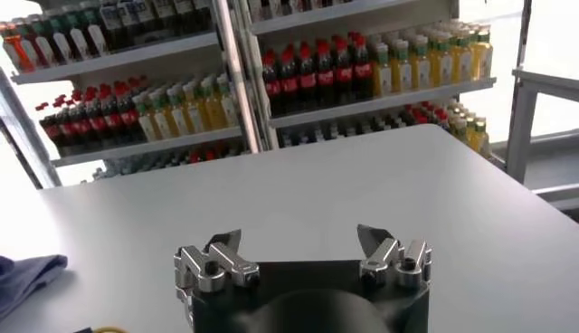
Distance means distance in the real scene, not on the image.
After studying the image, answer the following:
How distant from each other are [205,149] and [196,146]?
87 mm

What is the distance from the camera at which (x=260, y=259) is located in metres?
0.377

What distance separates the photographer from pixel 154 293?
13.76 inches

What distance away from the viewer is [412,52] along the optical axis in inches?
43.90

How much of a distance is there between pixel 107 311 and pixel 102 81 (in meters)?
1.472

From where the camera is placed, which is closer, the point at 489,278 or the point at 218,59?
the point at 489,278

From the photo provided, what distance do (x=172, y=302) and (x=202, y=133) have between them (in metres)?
0.953

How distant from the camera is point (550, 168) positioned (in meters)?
1.780

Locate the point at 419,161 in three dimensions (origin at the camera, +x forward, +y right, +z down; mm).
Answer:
(526, 225, -11)

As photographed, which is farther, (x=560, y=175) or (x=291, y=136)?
(x=560, y=175)

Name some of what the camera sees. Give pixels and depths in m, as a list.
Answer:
- shirt (27, 271): 0.410 m

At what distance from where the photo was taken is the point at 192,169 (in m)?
0.687

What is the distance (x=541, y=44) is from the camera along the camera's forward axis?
1.422 metres

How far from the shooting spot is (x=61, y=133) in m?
1.255

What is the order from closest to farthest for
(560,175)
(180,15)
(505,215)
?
(505,215)
(180,15)
(560,175)

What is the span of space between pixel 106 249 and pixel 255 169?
296mm

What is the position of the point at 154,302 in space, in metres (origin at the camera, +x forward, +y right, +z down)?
(0.336, -0.158, 0.154)

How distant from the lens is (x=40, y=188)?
1.254 meters
